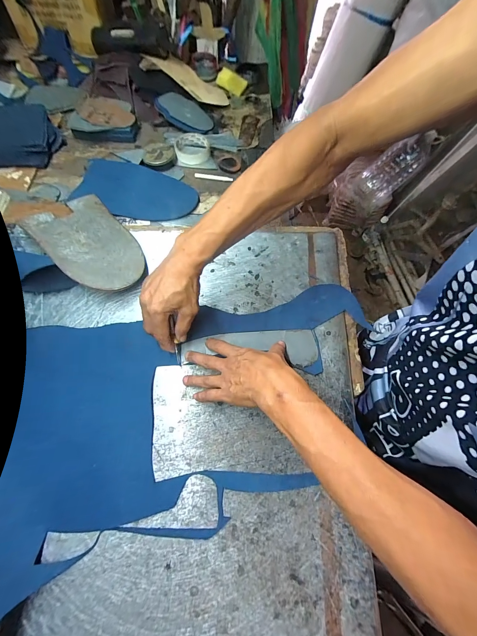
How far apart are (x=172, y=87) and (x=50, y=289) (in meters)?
0.65

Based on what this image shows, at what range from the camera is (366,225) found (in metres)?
1.60

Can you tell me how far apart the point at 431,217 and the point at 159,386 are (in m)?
1.75

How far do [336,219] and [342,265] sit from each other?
1.26m

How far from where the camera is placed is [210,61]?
80.3 centimetres

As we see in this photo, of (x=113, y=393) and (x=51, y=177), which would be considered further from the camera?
(x=51, y=177)

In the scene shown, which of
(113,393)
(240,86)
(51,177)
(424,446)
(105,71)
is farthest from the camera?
(240,86)

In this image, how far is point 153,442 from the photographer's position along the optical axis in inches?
14.59

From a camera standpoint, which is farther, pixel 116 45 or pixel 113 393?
pixel 116 45

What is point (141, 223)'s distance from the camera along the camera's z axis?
21.72 inches

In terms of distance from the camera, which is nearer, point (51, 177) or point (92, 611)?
point (92, 611)

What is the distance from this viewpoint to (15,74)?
732 millimetres

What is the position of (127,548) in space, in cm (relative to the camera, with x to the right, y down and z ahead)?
(-13.6, 28.3, 32.3)

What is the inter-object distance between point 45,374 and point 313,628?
48.3 centimetres

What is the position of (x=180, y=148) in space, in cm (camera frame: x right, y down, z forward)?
(-14.2, -41.2, 64.0)

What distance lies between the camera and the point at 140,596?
305mm

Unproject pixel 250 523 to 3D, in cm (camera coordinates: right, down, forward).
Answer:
(1.6, 26.2, 33.6)

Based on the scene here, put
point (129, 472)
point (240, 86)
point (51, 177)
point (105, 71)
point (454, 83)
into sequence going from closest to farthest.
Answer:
point (454, 83)
point (129, 472)
point (51, 177)
point (105, 71)
point (240, 86)

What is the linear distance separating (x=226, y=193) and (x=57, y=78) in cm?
85.6

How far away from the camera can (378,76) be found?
237mm

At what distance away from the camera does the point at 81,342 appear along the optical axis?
1.411 feet

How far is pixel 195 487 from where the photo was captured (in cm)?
34.9

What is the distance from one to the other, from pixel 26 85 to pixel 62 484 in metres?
1.01
